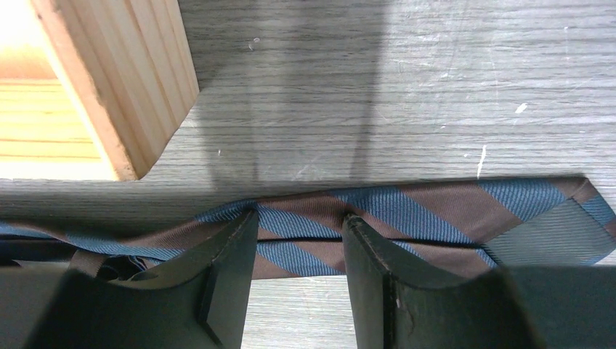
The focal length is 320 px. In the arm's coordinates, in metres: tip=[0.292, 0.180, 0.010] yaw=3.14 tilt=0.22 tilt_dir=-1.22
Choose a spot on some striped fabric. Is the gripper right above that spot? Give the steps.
Striped fabric: pixel (445, 221)
Where the gripper would land: (297, 216)
Offset right in the picture ~ 0.066 m
Offset up in the picture ~ 0.006 m
Picture right, in the arm's axes = (cos(yaw), sin(yaw)) = (cos(3.14), sin(3.14)) = (-1.000, 0.002)
Picture up, in the arm's axes = (-sin(yaw), cos(yaw)) = (-0.002, -1.000)
Move = offset right * picture right + offset up * picture up = 0.066 * (-1.000, 0.002) + 0.006 * (-0.002, -1.000) = (-0.066, -0.006) m
New position = tip + move = (0.292, 0.180) + (-0.066, -0.006) = (0.226, 0.174) m
Distance to move = sqrt((-0.066)**2 + (-0.006)**2) = 0.066 m
Lined up (within 0.02 m)? 0.066 >= 0.02, so no
